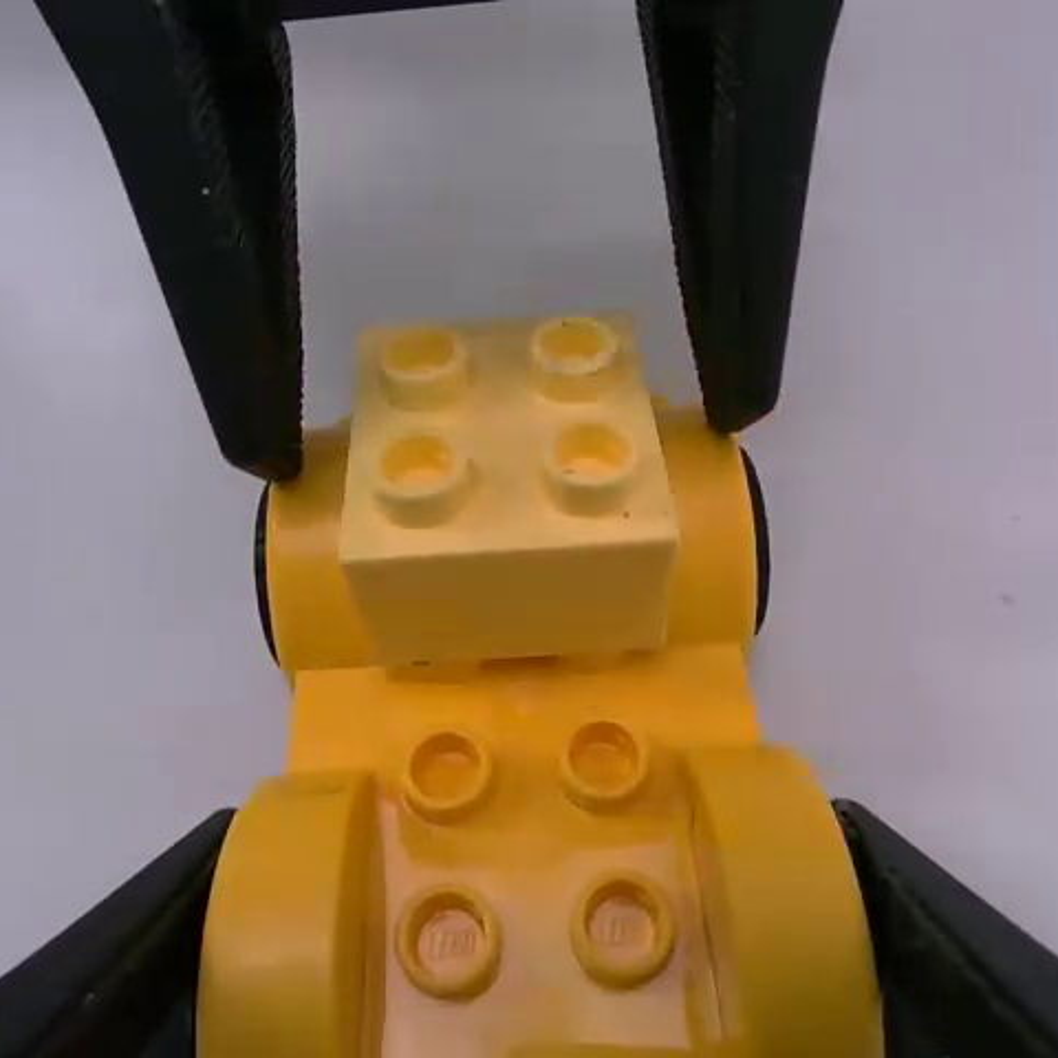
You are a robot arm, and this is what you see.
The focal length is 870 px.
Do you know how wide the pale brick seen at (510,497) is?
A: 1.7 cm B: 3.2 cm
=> B
